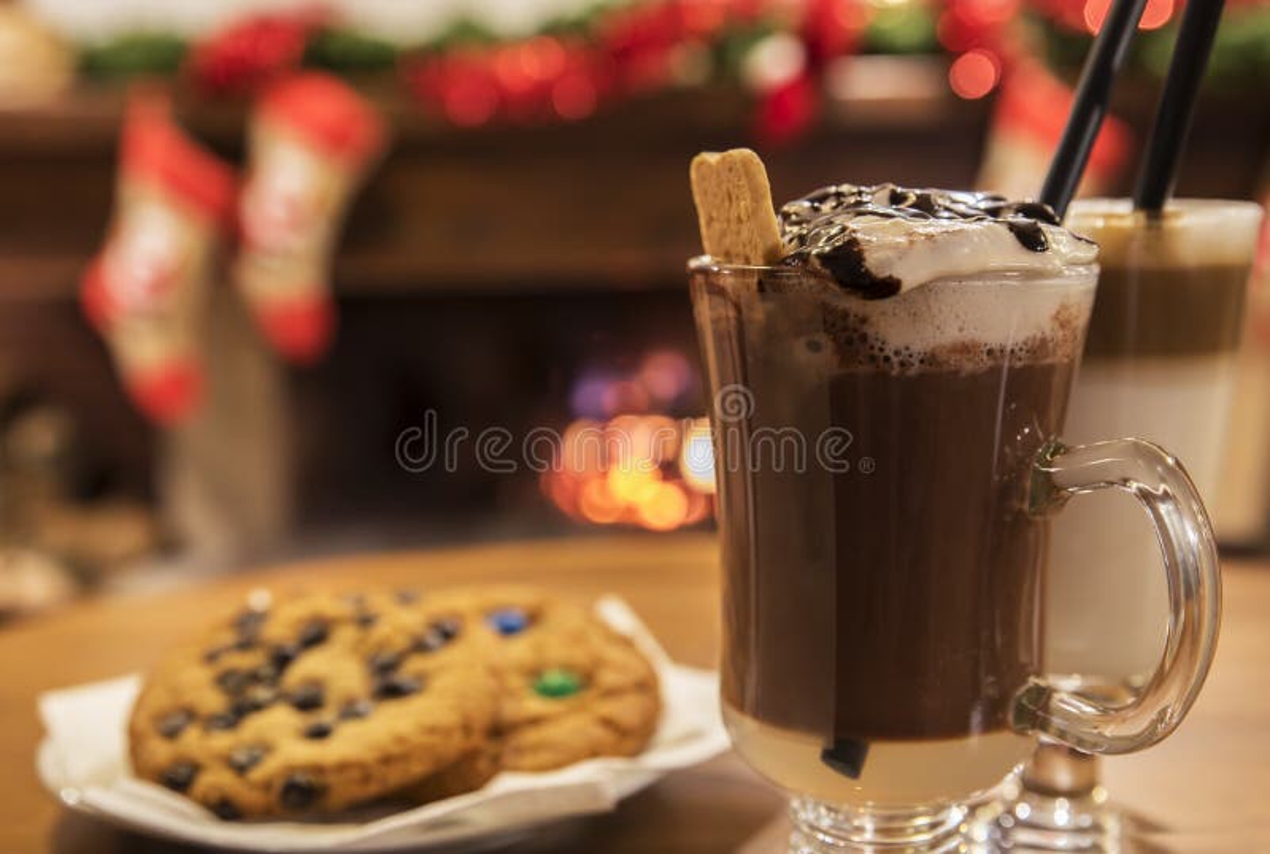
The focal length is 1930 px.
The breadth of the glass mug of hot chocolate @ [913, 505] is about ten centimetres.
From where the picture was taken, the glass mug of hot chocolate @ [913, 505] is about forty-one centimetres away.
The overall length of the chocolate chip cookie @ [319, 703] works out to nine centimetres.
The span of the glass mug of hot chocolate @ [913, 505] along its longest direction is fourteen centimetres.
